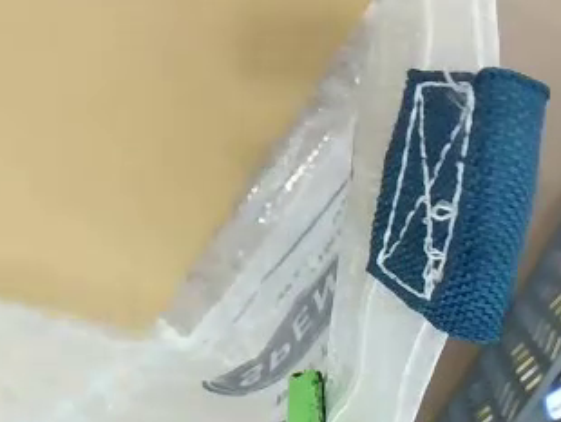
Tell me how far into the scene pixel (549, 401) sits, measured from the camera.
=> Looks like 14.2 inches.
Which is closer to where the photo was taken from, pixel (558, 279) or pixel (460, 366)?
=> Pixel (558, 279) is closer to the camera.
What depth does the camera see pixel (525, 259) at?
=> I'd say 14.7 inches.
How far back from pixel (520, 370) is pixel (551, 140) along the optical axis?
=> Roughly 2.6 inches.
